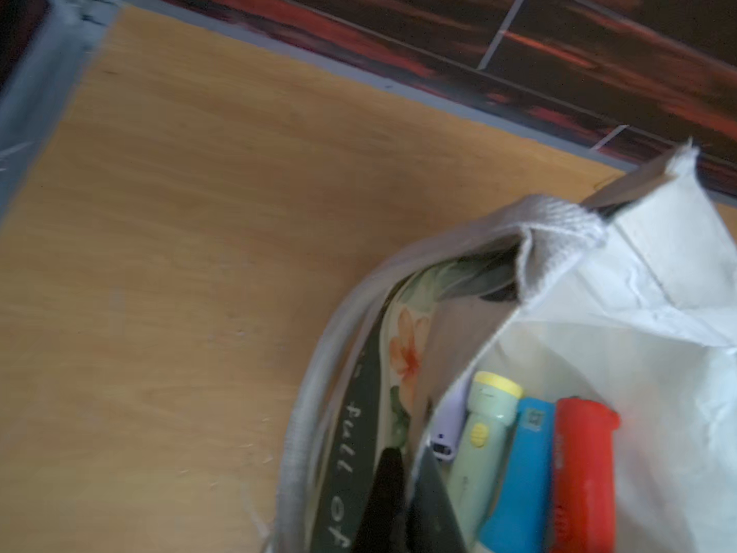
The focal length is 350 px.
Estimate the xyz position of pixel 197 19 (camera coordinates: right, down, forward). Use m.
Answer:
(-0.194, -0.276, 0.407)

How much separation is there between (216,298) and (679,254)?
0.326m

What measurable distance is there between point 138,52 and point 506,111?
438mm

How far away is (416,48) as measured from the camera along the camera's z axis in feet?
1.307

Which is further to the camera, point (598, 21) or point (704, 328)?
point (598, 21)

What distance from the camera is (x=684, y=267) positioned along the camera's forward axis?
0.135m

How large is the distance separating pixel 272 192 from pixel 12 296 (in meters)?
0.215

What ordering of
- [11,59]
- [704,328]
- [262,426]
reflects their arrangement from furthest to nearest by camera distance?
1. [11,59]
2. [262,426]
3. [704,328]

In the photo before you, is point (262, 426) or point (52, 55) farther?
point (52, 55)

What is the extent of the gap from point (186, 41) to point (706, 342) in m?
0.517

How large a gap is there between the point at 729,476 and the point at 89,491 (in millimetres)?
397

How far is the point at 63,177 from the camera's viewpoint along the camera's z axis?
0.329 m

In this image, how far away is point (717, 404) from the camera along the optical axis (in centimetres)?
15.7

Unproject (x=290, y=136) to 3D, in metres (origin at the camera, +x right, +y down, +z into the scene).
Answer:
(-0.085, -0.146, 0.388)

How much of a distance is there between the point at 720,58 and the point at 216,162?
550 millimetres

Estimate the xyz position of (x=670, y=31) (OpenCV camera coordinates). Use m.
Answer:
(0.314, -0.239, 0.325)

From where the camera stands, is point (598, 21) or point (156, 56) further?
point (156, 56)

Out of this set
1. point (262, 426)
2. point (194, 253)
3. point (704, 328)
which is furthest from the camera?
point (194, 253)

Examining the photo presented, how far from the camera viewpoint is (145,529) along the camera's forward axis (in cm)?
27.0

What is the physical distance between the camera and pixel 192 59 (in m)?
0.392

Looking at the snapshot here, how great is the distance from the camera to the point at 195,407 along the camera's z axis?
0.296 meters

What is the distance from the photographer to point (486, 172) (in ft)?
1.432

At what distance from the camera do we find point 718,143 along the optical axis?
44.2 cm
